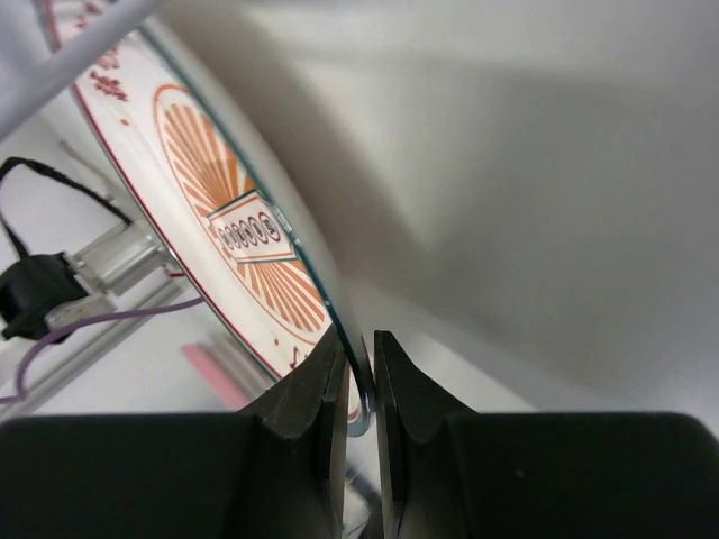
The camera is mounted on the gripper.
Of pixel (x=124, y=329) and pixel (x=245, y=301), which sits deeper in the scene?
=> pixel (x=124, y=329)
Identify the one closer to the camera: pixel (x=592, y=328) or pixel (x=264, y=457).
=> pixel (x=264, y=457)
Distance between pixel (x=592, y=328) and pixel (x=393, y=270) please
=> 0.062 metres
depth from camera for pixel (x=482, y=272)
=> 0.105 metres
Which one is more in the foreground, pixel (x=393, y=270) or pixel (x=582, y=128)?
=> pixel (x=582, y=128)
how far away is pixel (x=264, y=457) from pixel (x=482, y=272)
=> 0.075 metres
